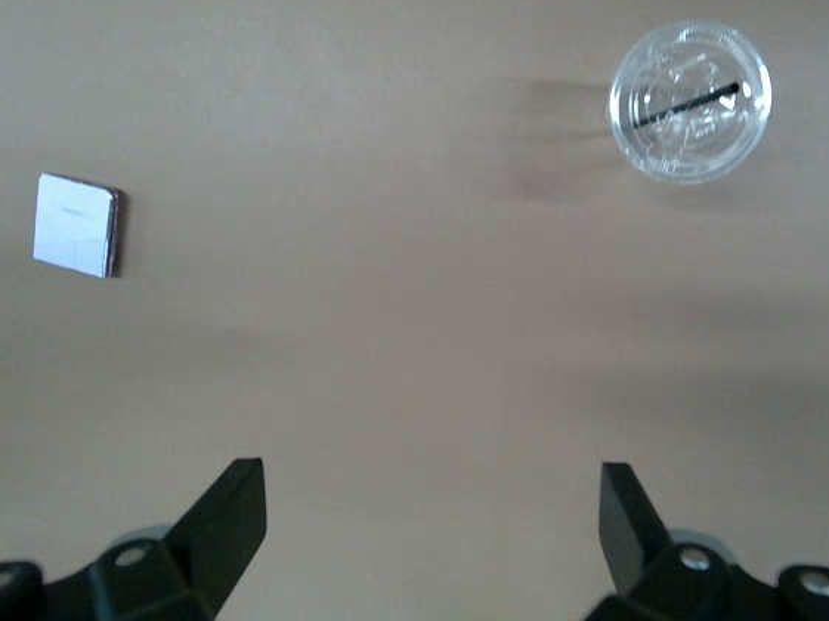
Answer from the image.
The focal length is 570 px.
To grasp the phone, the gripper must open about 8.2 centimetres.
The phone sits 54.3 centimetres from the camera.
